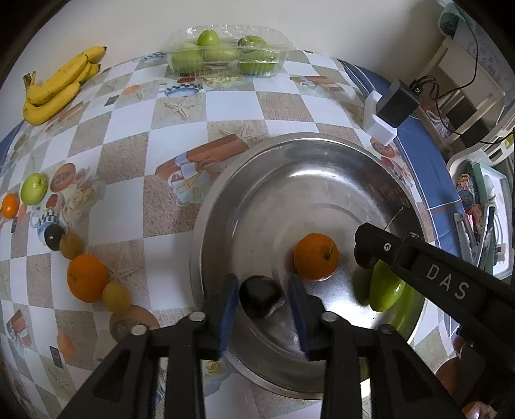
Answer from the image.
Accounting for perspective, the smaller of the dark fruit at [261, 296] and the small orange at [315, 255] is the dark fruit.
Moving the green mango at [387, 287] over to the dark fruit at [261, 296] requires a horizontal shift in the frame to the left.
